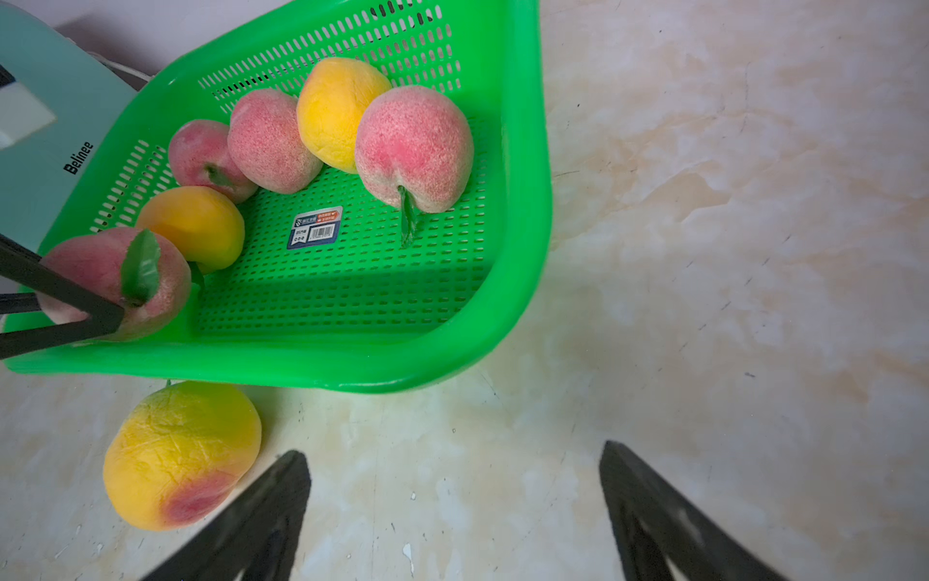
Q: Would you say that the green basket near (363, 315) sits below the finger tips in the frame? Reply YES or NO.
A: NO
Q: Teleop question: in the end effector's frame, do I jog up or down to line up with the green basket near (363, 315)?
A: down
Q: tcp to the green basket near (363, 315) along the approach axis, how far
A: 0.143 meters
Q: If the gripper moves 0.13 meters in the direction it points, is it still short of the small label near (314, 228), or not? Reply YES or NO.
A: YES
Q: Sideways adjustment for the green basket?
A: 0.070 meters left
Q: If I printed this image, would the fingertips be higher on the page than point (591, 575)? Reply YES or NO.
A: YES
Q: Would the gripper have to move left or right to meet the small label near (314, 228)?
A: left
